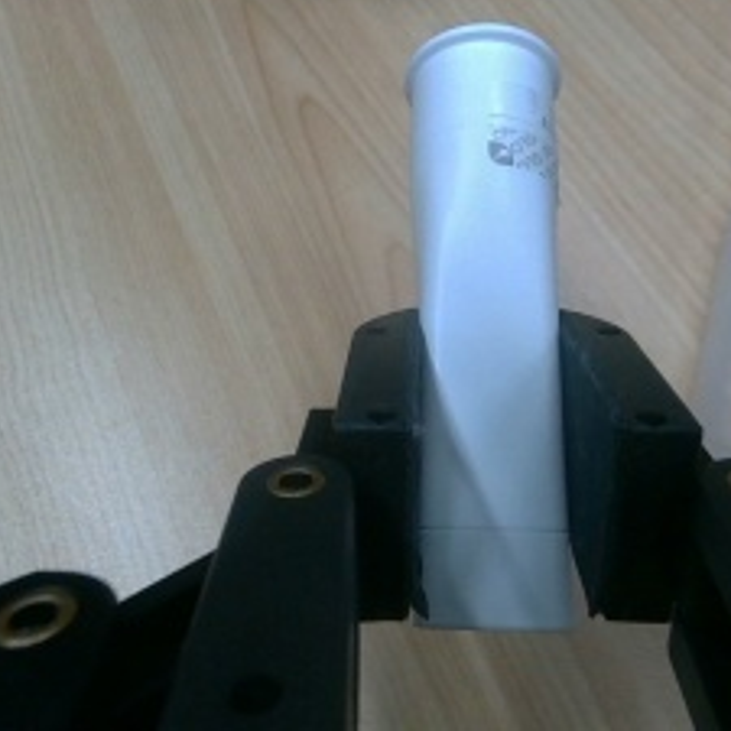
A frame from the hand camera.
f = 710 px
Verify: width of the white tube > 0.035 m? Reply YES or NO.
NO
